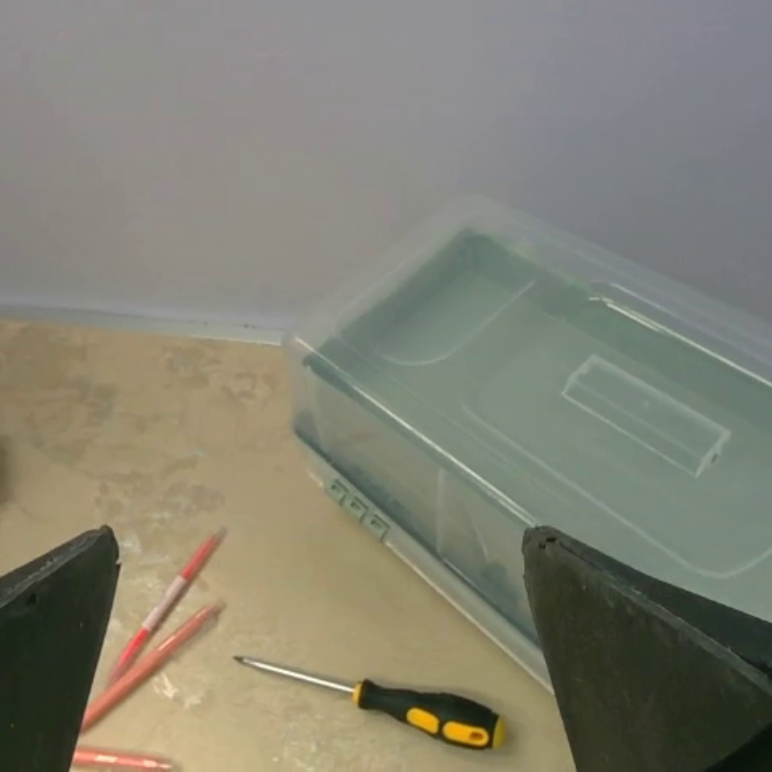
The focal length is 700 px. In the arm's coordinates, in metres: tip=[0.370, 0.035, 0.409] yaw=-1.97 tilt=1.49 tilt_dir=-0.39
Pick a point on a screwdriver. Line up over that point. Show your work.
Screwdriver: at (455, 719)
Spot straight below the gripper: below the picture
Offset right in the picture: about 0.020 m
Offset up in the picture: about 0.045 m
Picture right, in the arm's axes = (cos(yaw), sin(yaw)) = (cos(-1.97), sin(-1.97)) = (-0.389, -0.921)
Picture up, in the arm's axes = (-sin(yaw), cos(yaw)) = (0.921, -0.389)
Move = offset right * picture right + offset up * picture up = 0.020 * (-0.389, -0.921) + 0.045 * (0.921, -0.389) = (0.034, -0.036) m
Target = tip + move = (0.370, 0.035) + (0.034, -0.036) = (0.404, -0.001) m
Length of the move = sqrt(0.034^2 + (-0.036)^2) = 0.050 m
Lined up before the move (within 0.02 m)? 0.050 >= 0.02, so no
